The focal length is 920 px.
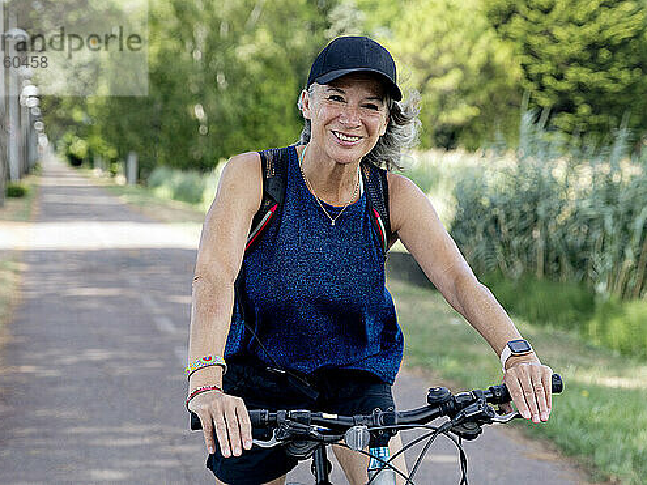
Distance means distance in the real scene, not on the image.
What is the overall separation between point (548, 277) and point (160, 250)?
8314mm

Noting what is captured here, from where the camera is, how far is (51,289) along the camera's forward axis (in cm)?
1211

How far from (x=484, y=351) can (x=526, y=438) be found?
2603 millimetres

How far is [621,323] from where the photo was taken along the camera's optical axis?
932 cm

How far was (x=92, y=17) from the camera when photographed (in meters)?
42.8

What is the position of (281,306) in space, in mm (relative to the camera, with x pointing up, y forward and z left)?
(-175, 2507, 114)

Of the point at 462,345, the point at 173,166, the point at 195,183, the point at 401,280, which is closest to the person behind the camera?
the point at 462,345

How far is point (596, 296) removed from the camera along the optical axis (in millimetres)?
10138

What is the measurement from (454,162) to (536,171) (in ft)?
13.7

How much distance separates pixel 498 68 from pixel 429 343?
1680 inches

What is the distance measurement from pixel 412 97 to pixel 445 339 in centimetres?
676

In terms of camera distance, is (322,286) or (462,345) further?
(462,345)

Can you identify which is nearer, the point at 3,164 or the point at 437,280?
the point at 437,280

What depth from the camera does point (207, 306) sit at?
232cm

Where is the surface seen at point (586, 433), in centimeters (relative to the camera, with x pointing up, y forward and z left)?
(-123, 586, -169)

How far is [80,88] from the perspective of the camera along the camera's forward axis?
170 ft

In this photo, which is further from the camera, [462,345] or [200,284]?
[462,345]

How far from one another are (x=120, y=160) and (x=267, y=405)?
167 ft

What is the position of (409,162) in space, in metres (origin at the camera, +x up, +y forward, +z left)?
(0.26, 2.94, -0.28)

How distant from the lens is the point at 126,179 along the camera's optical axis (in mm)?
51287

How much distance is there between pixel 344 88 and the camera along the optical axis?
2355mm

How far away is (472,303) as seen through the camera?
8.20 feet

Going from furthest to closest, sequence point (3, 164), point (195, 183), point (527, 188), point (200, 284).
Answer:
1. point (195, 183)
2. point (3, 164)
3. point (527, 188)
4. point (200, 284)
